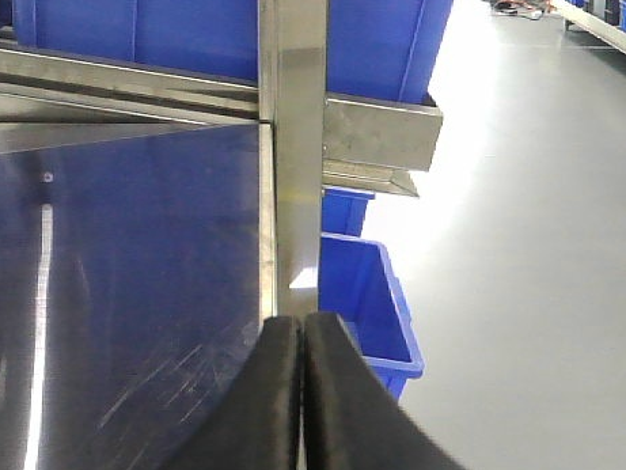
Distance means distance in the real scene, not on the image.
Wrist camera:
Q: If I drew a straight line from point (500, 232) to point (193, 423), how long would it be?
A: 188.6 cm
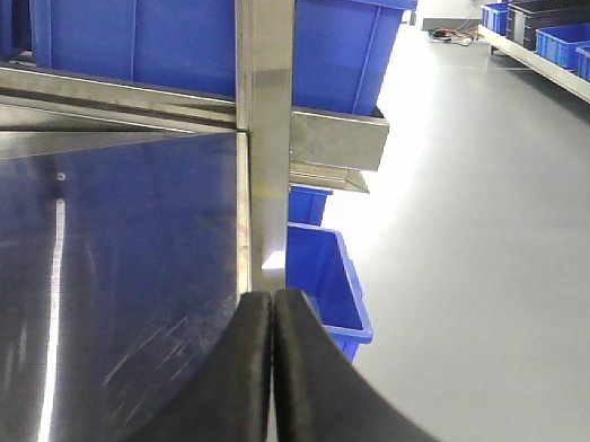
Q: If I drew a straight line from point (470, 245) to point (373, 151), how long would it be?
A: 134.5 cm
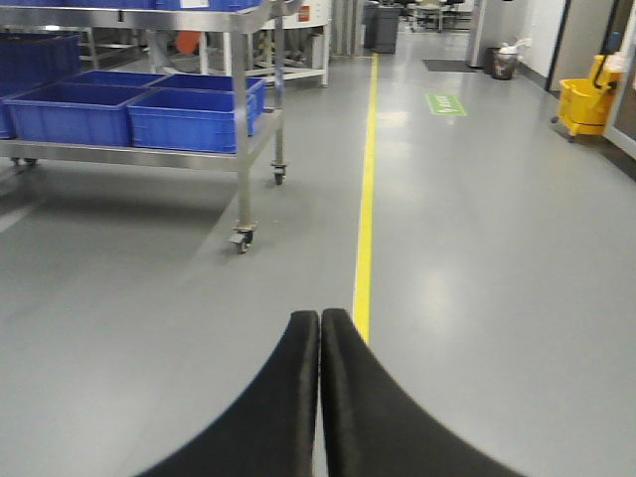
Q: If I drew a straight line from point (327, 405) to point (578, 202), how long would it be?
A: 284.9 cm
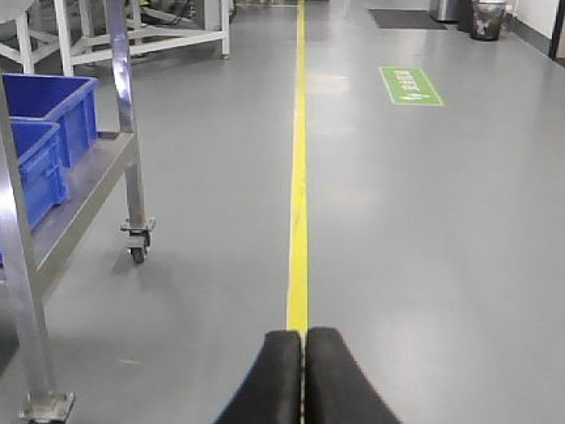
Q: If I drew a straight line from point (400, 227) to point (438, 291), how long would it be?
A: 38.9 cm
